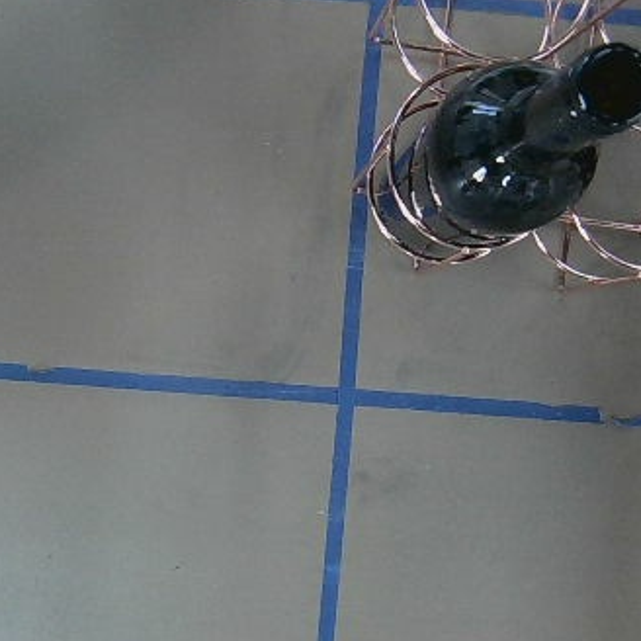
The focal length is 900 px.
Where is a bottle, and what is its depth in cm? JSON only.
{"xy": [505, 157], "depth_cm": 35.5}
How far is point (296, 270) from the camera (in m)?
0.533
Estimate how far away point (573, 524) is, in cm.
54.1
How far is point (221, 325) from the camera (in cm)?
53.3
